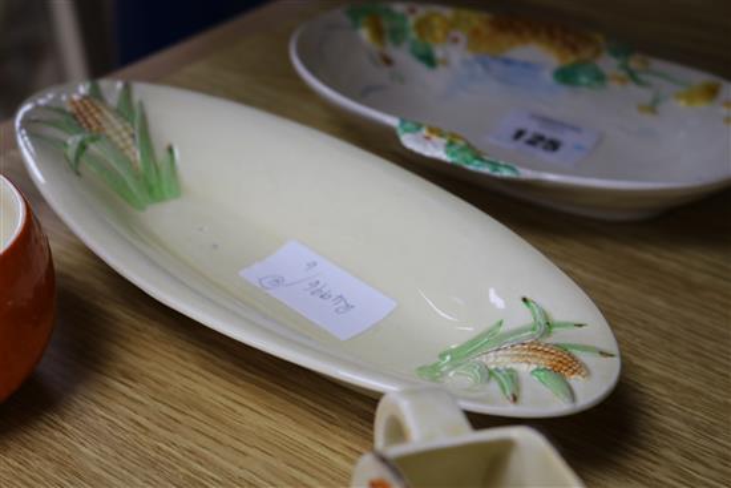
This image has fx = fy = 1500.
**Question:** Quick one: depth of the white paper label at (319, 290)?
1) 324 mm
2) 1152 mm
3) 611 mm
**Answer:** 3

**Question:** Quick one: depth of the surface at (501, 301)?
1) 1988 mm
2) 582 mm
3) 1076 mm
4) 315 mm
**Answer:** 2

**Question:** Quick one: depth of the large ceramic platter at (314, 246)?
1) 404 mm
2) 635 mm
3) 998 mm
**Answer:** 2

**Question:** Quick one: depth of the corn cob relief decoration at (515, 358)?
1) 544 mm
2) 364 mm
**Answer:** 1

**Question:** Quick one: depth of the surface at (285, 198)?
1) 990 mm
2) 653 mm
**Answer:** 2

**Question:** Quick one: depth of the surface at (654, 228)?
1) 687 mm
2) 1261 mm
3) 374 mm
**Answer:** 1

